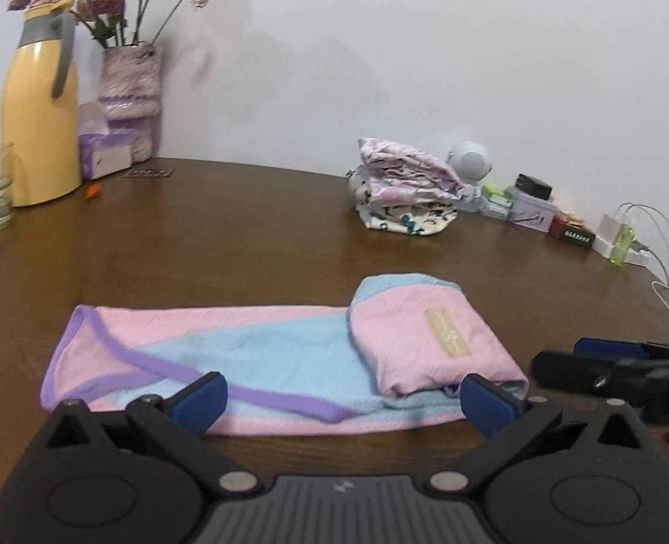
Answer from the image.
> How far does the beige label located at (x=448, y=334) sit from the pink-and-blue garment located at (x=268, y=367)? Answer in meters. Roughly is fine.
0.12 m
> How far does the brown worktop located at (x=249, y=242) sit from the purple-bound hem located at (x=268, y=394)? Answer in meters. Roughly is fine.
0.22 m
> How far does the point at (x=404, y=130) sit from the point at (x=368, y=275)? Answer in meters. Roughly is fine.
0.42 m
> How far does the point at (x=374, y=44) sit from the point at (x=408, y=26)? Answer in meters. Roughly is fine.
0.08 m
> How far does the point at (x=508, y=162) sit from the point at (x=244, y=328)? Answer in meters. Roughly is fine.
0.66 m
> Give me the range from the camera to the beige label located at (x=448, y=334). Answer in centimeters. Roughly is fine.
23 cm
